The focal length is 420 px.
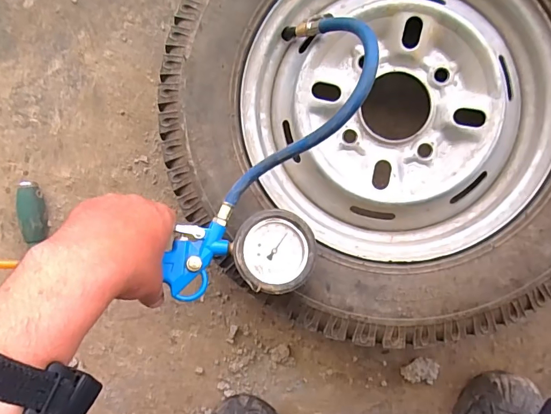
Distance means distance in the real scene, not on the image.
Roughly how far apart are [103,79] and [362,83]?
39.9 cm

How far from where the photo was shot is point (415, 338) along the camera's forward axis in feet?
1.485

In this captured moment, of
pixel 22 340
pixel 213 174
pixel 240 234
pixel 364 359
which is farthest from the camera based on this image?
pixel 364 359

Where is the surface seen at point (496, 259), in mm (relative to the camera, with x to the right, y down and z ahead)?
(224, 54, 430)

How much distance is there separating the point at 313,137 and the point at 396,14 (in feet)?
0.562

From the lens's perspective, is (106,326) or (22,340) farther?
(106,326)

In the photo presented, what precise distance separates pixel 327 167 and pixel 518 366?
382mm

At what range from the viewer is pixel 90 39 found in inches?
23.02

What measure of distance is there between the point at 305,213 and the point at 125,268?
22.2cm

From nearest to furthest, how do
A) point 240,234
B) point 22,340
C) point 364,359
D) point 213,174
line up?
point 22,340 → point 240,234 → point 213,174 → point 364,359

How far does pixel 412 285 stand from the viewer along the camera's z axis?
17.32 inches

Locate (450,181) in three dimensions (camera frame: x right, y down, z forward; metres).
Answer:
(0.182, -0.026, 0.441)

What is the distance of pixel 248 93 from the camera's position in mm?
462

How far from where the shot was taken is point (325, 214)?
0.487 m

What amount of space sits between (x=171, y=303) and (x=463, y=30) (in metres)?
0.495

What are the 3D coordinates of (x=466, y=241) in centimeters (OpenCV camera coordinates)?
(20.1, 3.6, 44.7)

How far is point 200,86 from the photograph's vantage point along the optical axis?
45.1 cm

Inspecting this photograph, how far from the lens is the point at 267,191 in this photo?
0.464m

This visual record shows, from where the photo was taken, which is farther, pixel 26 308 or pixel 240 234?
pixel 240 234

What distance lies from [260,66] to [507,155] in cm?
28.6

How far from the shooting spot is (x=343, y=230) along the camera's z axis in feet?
1.572

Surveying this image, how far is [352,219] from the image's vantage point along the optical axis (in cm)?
48.0

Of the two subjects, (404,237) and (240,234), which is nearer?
(240,234)
